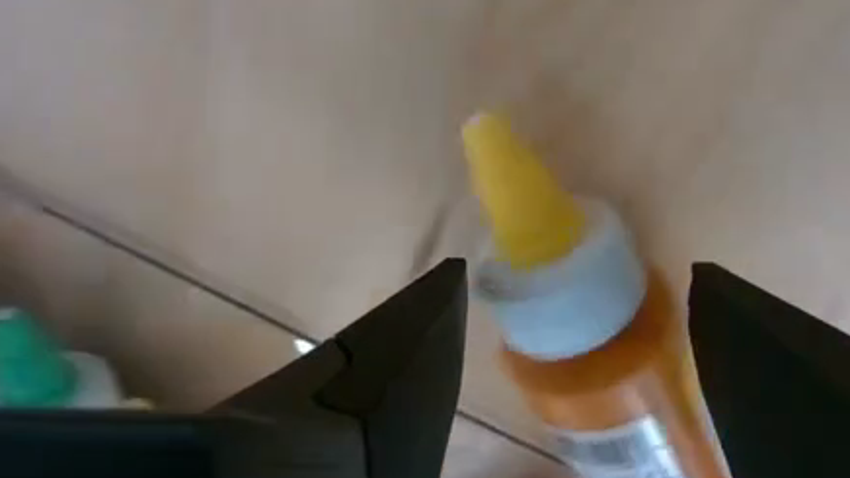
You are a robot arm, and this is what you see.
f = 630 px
**Question:** For alignment with the orange squeeze bottle near (x=609, y=387), how should the TCP move across and up or down in its own frame? [cm] Leave out the unit. Use signs: + is left and up.
**Answer:** [-0.6, -1.7]

**Question:** What is the distance between the camera and the orange squeeze bottle near (x=609, y=387)? [cm] Leave out the unit.
**Answer:** 11.1

